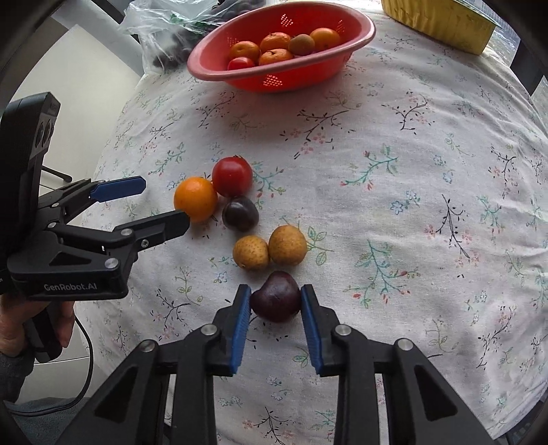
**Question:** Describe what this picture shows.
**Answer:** A black gripper with blue-padded jaws is around a dark, round fruit or vegetable on a floral cloth, with more round produce and a red container nearby, while a hand holds another gripper at the left.

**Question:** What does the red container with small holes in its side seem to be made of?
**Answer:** It seems to be made of plastic.

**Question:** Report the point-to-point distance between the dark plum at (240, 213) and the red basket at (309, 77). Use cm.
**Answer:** It comes to 13.2 centimeters.

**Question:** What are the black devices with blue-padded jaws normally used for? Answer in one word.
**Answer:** Gripping

